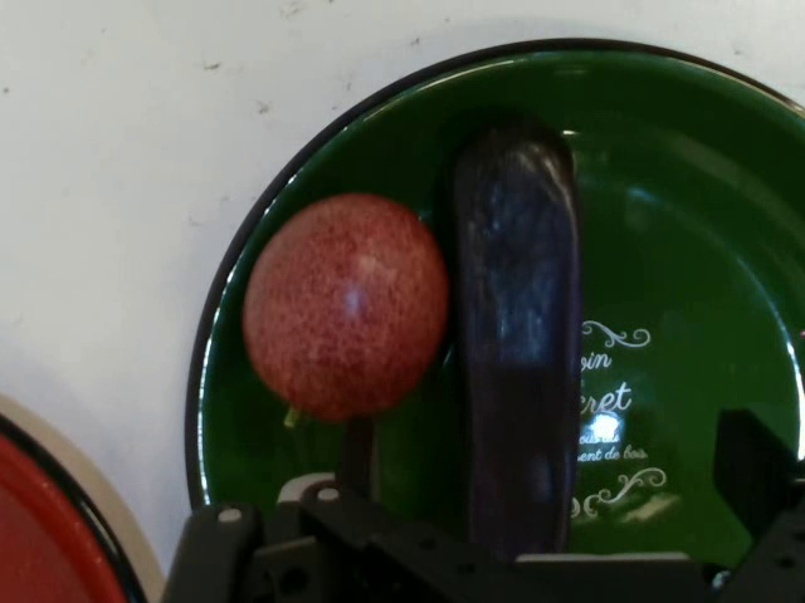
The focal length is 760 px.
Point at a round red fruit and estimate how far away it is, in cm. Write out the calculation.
Location: (346, 307)
Opposite edges: (268, 387), (427, 228)
Span in the image = √((427 - 268)² + (387 - 228)²) = 225 px
Real span ≈ 6.3 cm
Depth = focal length × real span / span in the image = 760 × 6.3 / 225 = 21.3 cm
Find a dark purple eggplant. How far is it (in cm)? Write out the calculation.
Location: (518, 327)
Opposite edges: (457, 343), (580, 338)
Span in the image = √((580 - 457)² + (343 - 338)²) = 123 px
Real span ≈ 3.5 cm
Depth = focal length × real span / span in the image = 760 × 3.5 / 123 = 21.6 cm
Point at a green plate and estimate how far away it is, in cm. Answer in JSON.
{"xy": [705, 187], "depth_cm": 24.8}
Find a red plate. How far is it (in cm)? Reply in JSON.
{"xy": [39, 528], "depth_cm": 24.2}
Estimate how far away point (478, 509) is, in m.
0.211
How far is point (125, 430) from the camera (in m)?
0.257
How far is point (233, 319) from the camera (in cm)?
22.9
